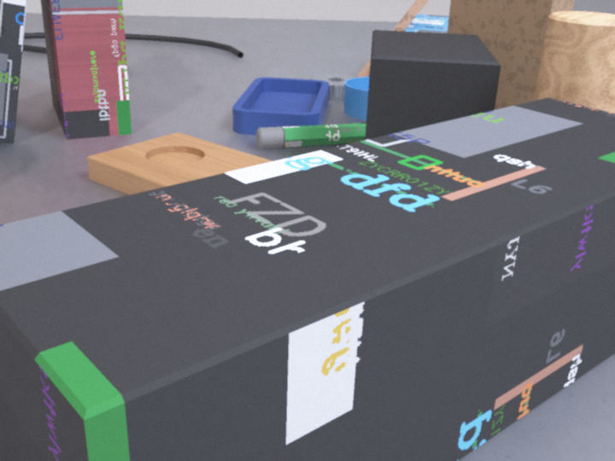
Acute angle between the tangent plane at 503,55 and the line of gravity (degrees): 0°
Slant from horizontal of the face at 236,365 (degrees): 90°
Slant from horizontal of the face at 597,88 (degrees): 90°
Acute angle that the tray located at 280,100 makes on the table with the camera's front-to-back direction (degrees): 5°
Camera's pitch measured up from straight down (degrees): 66°
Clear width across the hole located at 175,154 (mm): 26 millimeters
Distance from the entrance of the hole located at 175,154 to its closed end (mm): 3 millimeters
